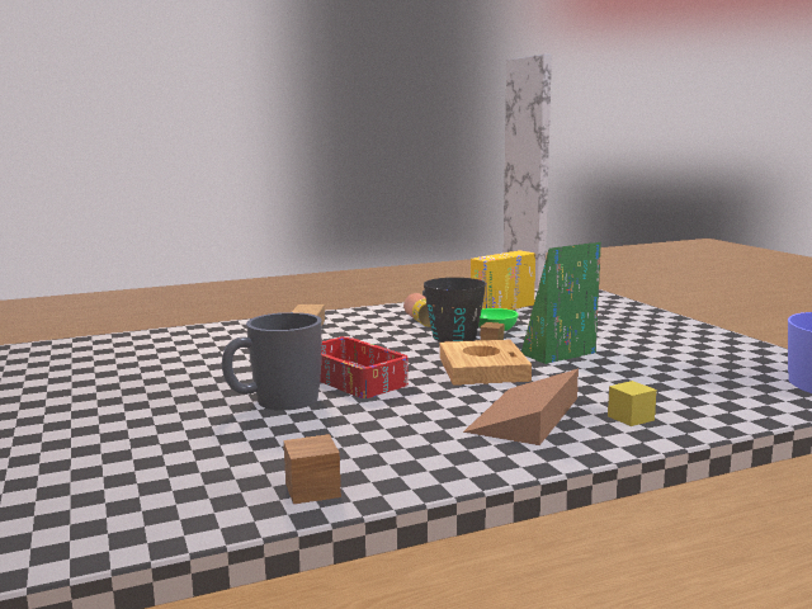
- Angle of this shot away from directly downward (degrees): 77
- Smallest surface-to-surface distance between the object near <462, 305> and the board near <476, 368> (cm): 5
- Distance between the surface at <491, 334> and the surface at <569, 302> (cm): 11
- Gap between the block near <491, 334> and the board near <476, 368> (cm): 4
